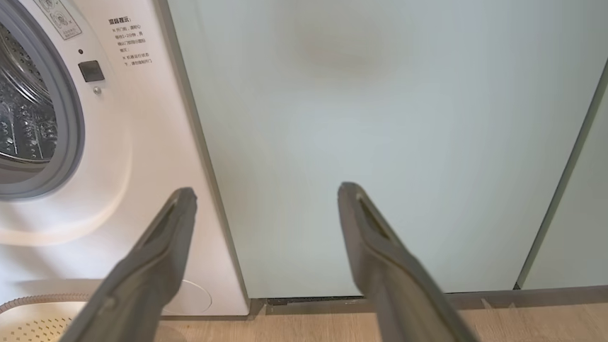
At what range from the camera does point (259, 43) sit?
0.33m

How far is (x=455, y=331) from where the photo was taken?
0.07 metres

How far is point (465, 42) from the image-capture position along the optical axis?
341mm

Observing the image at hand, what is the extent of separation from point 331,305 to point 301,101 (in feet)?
1.43

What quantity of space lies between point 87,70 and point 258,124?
0.650 feet

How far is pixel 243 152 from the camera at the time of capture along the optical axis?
1.340ft

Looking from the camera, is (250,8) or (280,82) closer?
(250,8)

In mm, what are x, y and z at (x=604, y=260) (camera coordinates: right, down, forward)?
(436, 129, 541)

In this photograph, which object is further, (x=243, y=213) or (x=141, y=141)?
(x=243, y=213)

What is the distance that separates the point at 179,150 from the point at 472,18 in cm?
33.3

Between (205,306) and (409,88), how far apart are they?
1.588 ft

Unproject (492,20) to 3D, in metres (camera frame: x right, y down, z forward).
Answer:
(0.175, -0.139, 0.331)

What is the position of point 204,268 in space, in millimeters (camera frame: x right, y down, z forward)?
(-155, 151, 538)

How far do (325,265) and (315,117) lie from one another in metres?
0.25

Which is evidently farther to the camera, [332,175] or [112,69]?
[332,175]

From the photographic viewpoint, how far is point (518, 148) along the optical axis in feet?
1.37

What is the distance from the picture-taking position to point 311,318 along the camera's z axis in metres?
0.65

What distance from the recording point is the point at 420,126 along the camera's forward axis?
396mm

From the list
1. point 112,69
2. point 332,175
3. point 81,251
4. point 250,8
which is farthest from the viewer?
point 81,251

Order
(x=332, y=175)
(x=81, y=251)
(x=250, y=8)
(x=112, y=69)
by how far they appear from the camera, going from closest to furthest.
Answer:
1. (x=250, y=8)
2. (x=112, y=69)
3. (x=332, y=175)
4. (x=81, y=251)

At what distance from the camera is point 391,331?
0.249ft

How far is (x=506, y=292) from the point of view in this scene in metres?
0.63

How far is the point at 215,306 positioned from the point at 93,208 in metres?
0.27
